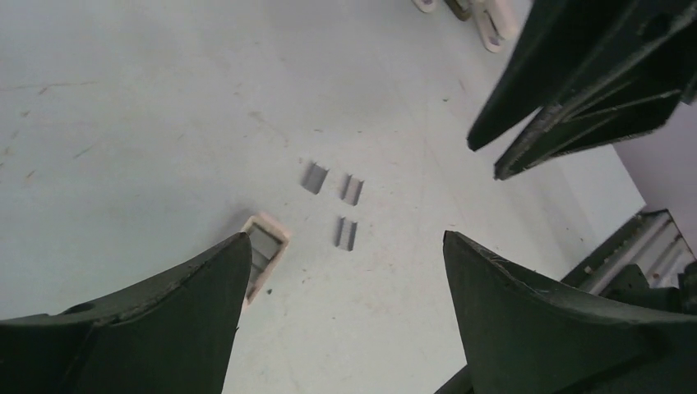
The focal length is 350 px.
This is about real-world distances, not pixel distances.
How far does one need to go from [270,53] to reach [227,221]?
0.542ft

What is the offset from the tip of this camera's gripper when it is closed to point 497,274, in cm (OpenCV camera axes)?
(4.2, 0.3, -5.4)

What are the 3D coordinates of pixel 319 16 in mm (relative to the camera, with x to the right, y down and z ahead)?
(-33, -192, 370)

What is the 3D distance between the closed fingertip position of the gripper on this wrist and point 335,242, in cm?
14.1

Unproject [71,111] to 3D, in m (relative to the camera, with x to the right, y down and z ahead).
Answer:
(-0.182, -0.057, 0.229)

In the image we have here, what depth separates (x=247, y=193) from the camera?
0.877ft

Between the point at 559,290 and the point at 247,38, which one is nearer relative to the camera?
the point at 559,290

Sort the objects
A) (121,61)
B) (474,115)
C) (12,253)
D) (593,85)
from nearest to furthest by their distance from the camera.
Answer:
(593,85), (12,253), (121,61), (474,115)

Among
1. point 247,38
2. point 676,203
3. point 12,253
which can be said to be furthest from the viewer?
point 676,203

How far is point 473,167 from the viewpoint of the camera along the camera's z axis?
1.335ft

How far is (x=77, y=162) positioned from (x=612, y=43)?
0.951ft

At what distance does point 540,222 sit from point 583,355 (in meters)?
0.421

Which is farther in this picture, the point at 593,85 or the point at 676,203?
the point at 676,203

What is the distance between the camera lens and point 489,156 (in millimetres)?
428

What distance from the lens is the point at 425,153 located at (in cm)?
37.6

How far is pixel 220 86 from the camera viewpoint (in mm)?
287

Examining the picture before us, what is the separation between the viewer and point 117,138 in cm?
23.7

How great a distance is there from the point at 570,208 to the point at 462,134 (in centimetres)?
19.7

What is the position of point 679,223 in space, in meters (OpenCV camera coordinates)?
(0.574, 0.044, 0.610)

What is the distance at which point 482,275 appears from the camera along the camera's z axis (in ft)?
0.345

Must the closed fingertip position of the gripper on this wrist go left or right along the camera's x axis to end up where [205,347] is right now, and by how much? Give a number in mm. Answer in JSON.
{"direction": "left", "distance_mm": 40}

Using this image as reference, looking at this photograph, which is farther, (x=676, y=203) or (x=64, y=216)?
(x=676, y=203)

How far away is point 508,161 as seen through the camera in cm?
16.9

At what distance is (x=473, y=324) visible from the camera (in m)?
0.113

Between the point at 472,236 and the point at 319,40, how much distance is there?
256 mm

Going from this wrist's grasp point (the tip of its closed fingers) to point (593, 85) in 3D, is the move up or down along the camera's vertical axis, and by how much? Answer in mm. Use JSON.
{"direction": "up", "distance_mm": 64}

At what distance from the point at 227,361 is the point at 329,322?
0.151 meters
